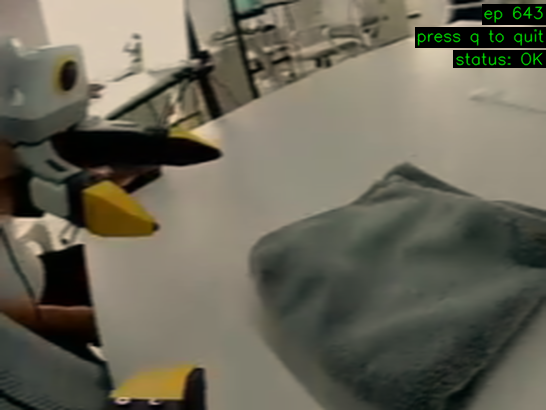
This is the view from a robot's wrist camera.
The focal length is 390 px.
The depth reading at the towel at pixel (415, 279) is 9 in.
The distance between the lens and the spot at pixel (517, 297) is 7 in.
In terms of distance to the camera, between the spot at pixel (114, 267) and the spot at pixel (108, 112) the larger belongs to the spot at pixel (108, 112).
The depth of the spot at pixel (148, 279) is 16 in.
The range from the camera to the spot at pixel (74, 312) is 31 in.
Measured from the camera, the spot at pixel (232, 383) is 10 in away.
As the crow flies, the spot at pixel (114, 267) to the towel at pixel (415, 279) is 14 in.
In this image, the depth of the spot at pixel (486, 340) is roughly 7 in.
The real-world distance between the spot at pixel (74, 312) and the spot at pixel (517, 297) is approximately 35 in.
